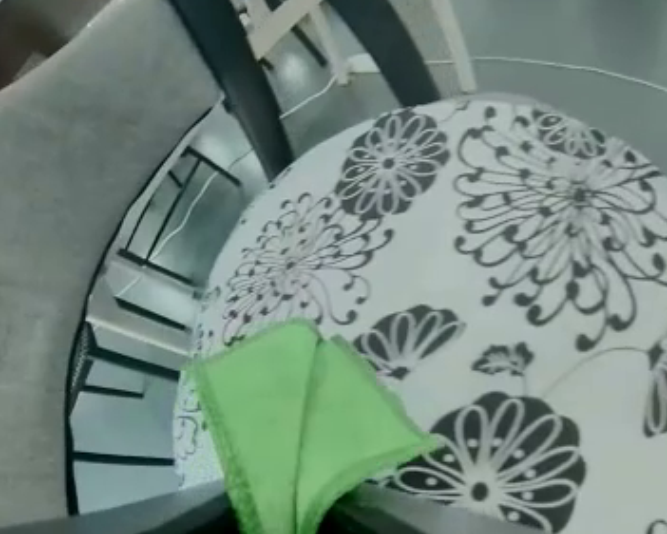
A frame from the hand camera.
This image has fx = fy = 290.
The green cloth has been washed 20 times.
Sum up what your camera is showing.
A green cloth is at the gripper above a round, white surface with a black floral pattern, with furniture legs and a grey floor behind it.
Determine whether the green cloth at (297, 441) is positioned at a distance of less than 0.07 m from the camera. True or false?
False.
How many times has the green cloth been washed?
20 times
Estimate the distance between the camera and point (527, 316). Use m. Tell me briefly.
The camera is 0.141 m from point (527, 316).
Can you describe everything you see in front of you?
A bright green cloth is at the gripper, over a round white surface covered with black and grey floral patterns. Dark and pale furniture legs stand beyond the surface, and a light-coloured cable runs across the grey floor. A large grey surface fills the left side.
Estimate the camera's range to point (476, 341). Use m. Tell me briefly.
Looks like 0.144 m.
Depth of point (92, 105) from the viewer? Use m. Tell me briefly.
Its depth is about 0.166 m.
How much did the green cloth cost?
I can't tell from the photo.
